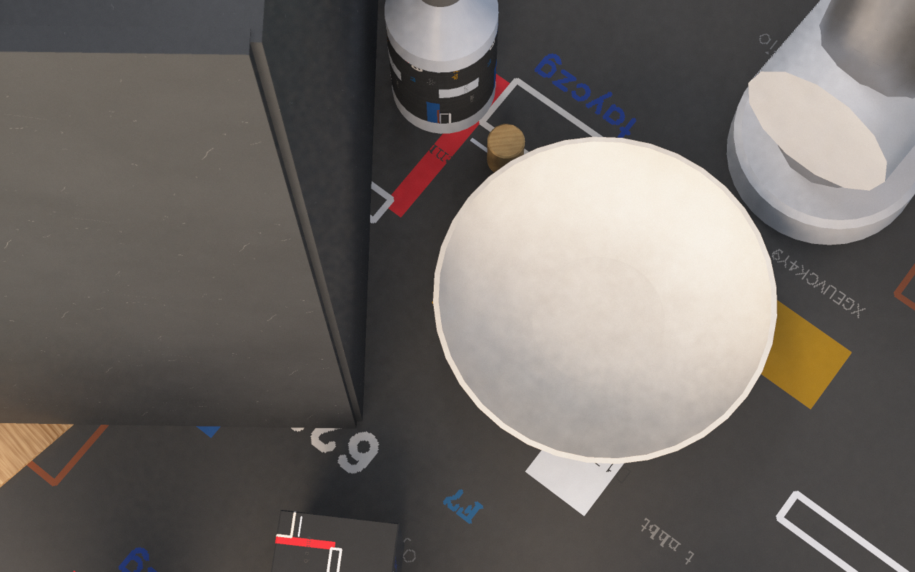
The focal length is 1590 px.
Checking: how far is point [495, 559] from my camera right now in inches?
35.5
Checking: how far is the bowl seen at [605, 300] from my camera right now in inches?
37.2
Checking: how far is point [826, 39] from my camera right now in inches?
32.2
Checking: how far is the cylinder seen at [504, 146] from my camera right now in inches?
37.4
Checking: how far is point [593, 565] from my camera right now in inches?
35.4
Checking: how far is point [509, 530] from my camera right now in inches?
35.7
